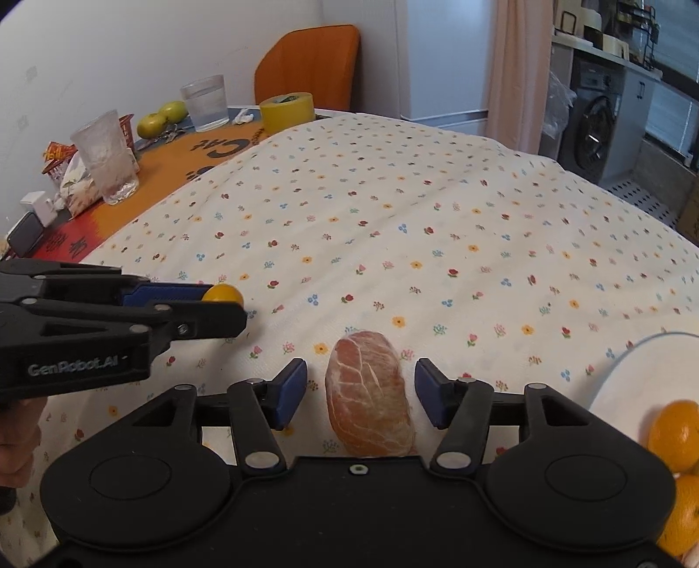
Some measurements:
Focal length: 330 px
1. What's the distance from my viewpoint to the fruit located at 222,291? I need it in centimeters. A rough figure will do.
~16cm
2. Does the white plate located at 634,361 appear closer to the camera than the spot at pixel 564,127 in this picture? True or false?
true
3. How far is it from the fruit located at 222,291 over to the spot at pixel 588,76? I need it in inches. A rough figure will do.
~65in
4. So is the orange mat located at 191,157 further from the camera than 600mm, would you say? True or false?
false
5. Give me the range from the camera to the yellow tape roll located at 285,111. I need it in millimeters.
~399mm
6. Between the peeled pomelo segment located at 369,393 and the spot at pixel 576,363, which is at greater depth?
the spot at pixel 576,363
